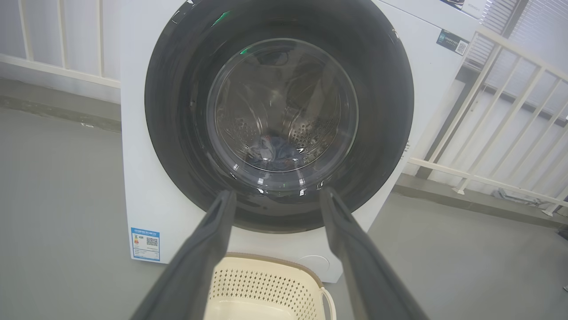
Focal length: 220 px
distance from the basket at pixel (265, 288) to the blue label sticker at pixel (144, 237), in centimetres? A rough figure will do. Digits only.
33
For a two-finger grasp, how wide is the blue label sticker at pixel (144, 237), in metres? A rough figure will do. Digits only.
0.07
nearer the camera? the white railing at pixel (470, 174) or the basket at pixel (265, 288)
basket
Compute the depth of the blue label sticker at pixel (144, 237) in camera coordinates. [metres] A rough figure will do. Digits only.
0.52
